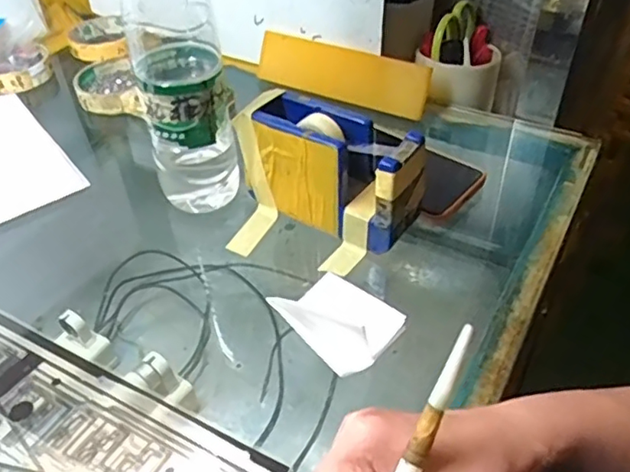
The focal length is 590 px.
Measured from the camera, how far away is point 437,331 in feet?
1.906

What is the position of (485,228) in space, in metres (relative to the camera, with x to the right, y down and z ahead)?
(0.200, -0.009, 0.698)

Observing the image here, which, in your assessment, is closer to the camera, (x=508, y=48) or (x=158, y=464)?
(x=158, y=464)

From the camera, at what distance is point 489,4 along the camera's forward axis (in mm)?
611

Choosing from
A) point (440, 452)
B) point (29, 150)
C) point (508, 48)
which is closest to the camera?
point (440, 452)

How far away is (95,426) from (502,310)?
260mm

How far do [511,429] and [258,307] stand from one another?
1.247 ft

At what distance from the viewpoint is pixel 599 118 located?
1.088 meters

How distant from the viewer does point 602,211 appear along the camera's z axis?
4.213 ft

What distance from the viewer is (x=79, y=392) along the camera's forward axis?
0.347 metres

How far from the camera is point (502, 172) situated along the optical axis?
593mm

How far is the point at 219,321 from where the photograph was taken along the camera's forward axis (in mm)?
601

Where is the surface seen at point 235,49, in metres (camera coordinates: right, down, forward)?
(-0.090, -0.211, 0.665)

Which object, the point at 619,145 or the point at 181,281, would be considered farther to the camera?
the point at 619,145

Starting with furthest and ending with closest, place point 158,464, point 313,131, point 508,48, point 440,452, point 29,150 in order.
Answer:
point 508,48 → point 29,150 → point 313,131 → point 158,464 → point 440,452

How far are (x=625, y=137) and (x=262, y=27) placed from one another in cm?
81.0

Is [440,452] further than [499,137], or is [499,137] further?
[499,137]

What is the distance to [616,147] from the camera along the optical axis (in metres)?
1.142

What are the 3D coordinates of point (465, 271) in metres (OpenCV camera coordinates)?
(0.164, 0.039, 0.648)

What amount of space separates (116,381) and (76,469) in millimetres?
57

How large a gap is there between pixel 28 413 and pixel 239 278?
32.5cm

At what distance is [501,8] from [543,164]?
174 millimetres

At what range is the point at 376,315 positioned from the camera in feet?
1.212
